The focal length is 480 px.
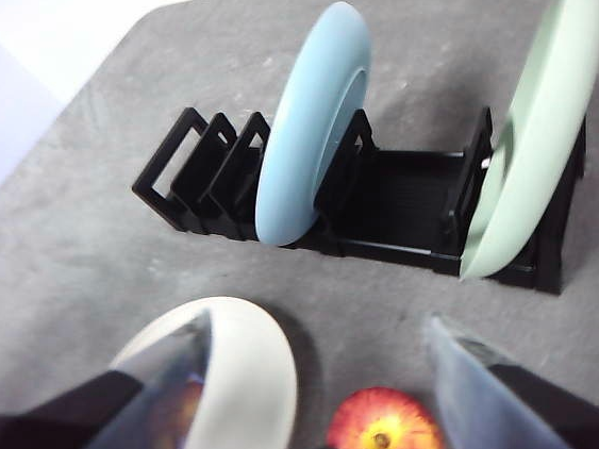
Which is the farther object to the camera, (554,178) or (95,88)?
(95,88)

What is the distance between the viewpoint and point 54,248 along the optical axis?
0.65 metres

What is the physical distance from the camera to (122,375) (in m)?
0.09

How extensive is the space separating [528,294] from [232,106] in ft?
1.53

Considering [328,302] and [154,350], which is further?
[328,302]

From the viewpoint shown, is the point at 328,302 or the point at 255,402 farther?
the point at 328,302

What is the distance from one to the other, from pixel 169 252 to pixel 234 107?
23.2cm

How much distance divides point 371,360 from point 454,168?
0.19 metres

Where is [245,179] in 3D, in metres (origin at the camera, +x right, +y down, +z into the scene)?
(-0.057, -0.048, 0.512)

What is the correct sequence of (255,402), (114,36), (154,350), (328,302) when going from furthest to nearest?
(114,36) > (328,302) > (255,402) > (154,350)

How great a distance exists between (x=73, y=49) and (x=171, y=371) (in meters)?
1.20

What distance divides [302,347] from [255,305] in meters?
0.05

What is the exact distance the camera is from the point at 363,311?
0.40 meters

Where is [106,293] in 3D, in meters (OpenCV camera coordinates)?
(-0.217, 0.078, 0.552)

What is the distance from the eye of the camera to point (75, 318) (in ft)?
1.80

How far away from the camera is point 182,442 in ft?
0.37

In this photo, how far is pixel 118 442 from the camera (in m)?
0.08

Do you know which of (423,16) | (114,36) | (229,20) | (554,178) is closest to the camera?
(554,178)

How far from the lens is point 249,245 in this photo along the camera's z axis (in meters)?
0.50

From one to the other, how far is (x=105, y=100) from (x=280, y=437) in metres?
0.71

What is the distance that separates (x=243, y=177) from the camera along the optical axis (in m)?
0.51

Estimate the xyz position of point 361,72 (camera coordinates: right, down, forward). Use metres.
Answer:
(0.048, -0.117, 0.370)

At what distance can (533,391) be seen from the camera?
87 millimetres
